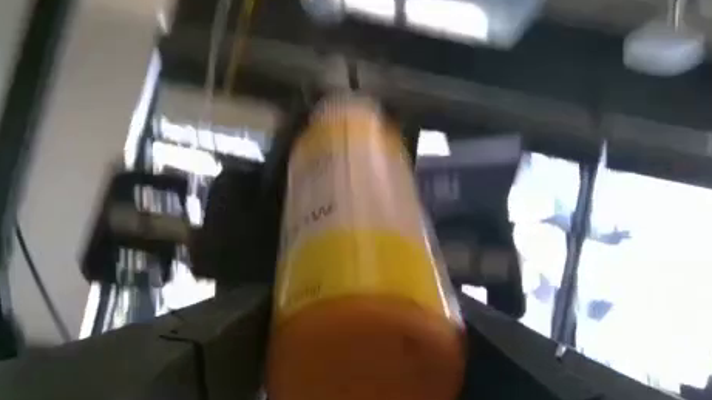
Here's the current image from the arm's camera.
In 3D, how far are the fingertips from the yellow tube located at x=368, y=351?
2.4 cm
